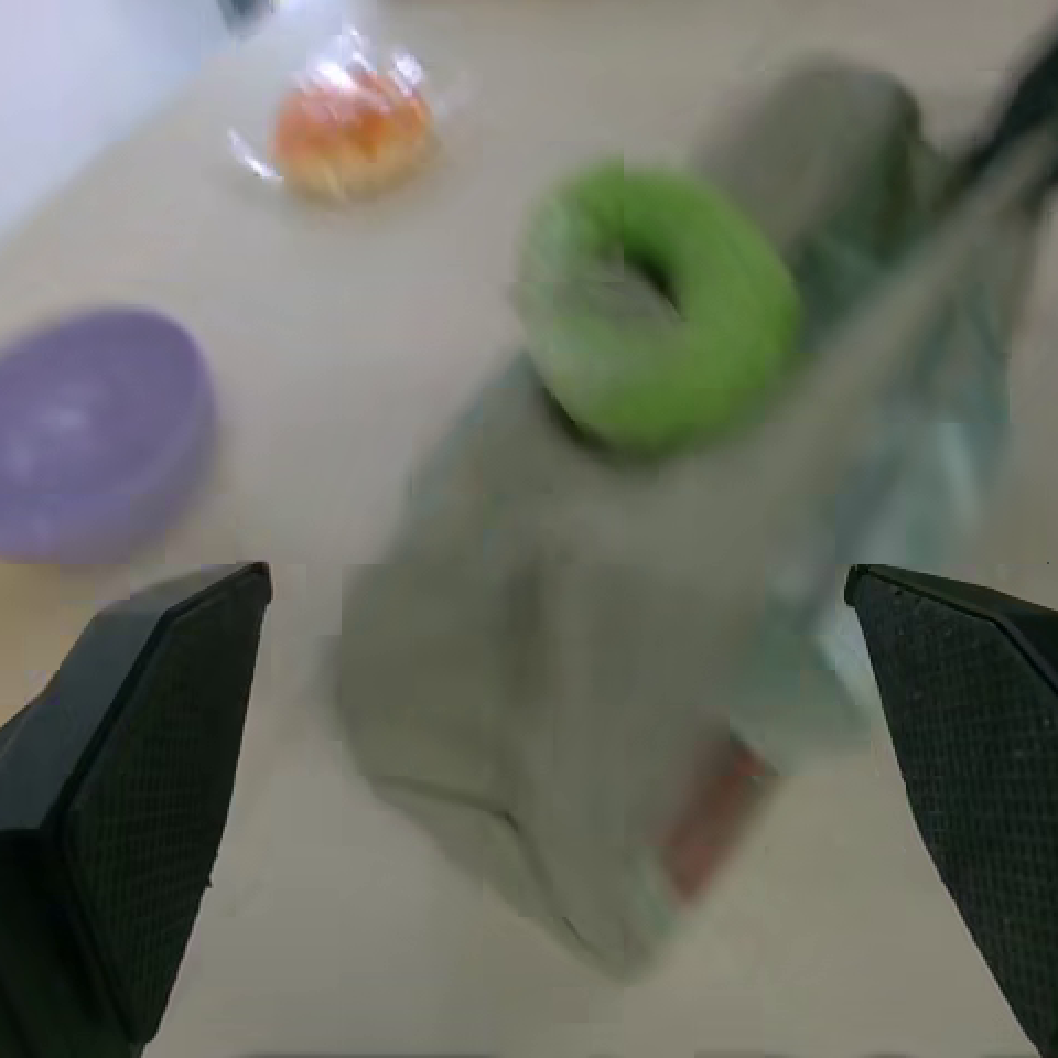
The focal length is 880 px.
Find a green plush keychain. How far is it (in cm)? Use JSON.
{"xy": [651, 375], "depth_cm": 16.7}
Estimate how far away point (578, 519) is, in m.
0.163
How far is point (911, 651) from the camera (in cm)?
8.9
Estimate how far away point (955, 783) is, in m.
0.081
